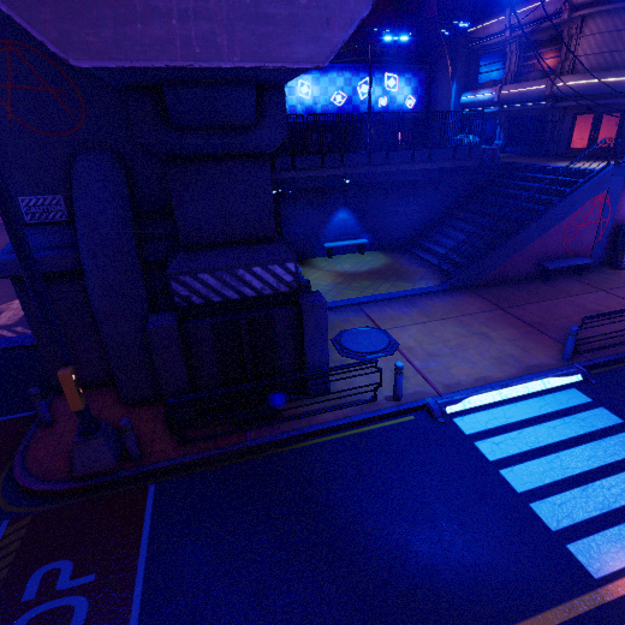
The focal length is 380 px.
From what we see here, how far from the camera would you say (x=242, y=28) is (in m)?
4.88

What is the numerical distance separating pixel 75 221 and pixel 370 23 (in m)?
22.7

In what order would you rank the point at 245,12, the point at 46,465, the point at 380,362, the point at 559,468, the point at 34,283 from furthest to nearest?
the point at 380,362, the point at 46,465, the point at 559,468, the point at 34,283, the point at 245,12

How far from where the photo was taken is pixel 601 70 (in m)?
21.8

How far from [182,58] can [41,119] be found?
237 inches

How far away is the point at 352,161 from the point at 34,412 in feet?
54.3

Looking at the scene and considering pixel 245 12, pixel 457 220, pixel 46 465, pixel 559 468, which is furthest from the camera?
pixel 457 220

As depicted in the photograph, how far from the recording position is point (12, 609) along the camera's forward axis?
6195mm

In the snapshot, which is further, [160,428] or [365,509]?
[160,428]

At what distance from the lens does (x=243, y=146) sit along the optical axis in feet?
26.2

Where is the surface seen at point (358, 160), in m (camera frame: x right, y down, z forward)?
(2.41, -7.78, 19.45)

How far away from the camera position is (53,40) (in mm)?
4501

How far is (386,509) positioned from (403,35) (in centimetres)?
1134

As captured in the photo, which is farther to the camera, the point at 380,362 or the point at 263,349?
the point at 380,362

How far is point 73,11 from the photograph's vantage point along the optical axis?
444cm

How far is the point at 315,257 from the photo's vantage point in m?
20.9

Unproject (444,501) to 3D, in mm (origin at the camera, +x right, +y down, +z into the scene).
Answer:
(2551, 3640, 7352)

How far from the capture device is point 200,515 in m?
7.46

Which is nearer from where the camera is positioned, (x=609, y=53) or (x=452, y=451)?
(x=452, y=451)

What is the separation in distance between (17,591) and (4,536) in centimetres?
134

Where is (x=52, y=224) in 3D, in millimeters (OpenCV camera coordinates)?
(-6367, -2180, 9708)

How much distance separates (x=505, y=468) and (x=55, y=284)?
1133 centimetres

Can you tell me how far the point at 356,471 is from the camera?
8137 millimetres
